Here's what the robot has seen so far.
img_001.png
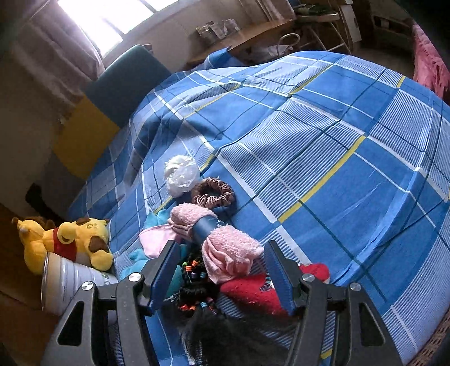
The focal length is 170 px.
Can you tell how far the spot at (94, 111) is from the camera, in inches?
In this image, the depth of the spot at (94, 111) is roughly 24.5 in.
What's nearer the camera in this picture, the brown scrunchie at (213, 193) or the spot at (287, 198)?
Weighing the brown scrunchie at (213, 193) against the spot at (287, 198) for camera distance, the nearer is the spot at (287, 198).
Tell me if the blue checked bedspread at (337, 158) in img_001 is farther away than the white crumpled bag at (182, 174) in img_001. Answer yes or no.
No.
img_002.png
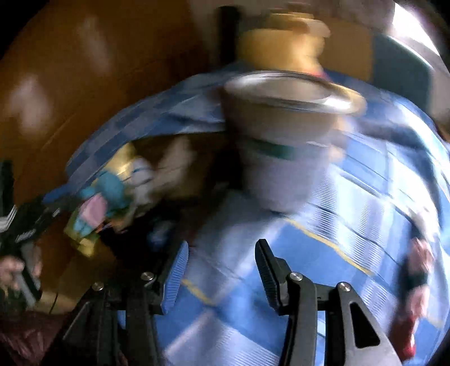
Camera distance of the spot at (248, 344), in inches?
The estimated depth of the spot at (248, 344) from the camera is 5.6 in.
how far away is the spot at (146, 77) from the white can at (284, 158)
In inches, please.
The distance from the white can at (284, 158) to the spot at (146, 77) is 46.8 in.
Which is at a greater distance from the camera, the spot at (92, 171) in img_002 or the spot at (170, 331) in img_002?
In terms of distance to the camera, between the spot at (92, 171) in img_002 and the spot at (170, 331) in img_002 the larger belongs to the spot at (92, 171) in img_002.
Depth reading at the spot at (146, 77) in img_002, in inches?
The distance between the lens and the spot at (146, 77) in img_002 is 34.7 in.
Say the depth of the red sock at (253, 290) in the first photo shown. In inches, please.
The red sock at (253, 290) in the first photo shown sits 5.2 in from the camera.
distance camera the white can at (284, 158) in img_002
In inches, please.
Looking through the camera, the white can at (284, 158) in img_002 is about 6.3 in away.
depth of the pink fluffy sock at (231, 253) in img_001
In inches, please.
The photo places the pink fluffy sock at (231, 253) in img_001 at a depth of 6.0 in.
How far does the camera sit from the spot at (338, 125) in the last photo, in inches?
The camera's distance to the spot at (338, 125) in the last photo comes out to 4.8 in.
